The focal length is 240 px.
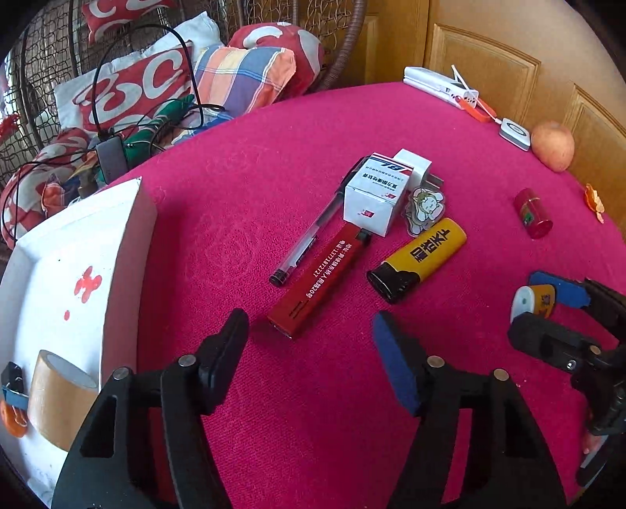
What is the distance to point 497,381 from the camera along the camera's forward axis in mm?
57

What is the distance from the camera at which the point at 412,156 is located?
0.553ft

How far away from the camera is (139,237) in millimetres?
139

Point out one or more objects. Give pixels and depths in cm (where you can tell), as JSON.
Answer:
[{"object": "brown tape roll", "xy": [59, 399]}, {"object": "white tray", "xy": [121, 282], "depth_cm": 10.8}, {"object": "cartoon charm", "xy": [425, 206], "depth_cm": 15.0}, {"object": "white box", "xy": [378, 194], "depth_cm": 13.5}, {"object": "white power bank", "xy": [440, 84], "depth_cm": 30.6}, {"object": "white charger plug", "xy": [415, 165], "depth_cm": 16.2}]

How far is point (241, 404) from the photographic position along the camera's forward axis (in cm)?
10.0

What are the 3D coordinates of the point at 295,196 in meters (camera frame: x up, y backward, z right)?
(0.046, -0.180, -0.011)

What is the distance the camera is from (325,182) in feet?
0.617

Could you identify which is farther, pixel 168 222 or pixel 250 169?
pixel 250 169

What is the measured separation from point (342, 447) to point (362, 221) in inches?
5.25

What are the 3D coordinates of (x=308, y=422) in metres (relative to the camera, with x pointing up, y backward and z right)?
(-0.079, -0.095, -0.001)

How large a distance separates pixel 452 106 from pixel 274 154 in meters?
0.345

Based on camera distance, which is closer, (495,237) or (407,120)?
(495,237)

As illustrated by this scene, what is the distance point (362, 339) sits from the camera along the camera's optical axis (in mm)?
119

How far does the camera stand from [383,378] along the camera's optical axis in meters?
0.106

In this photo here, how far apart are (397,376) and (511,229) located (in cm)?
17.6

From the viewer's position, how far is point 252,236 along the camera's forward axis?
0.159 meters

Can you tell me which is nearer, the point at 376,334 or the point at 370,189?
the point at 376,334

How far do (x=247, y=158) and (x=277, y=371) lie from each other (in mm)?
189
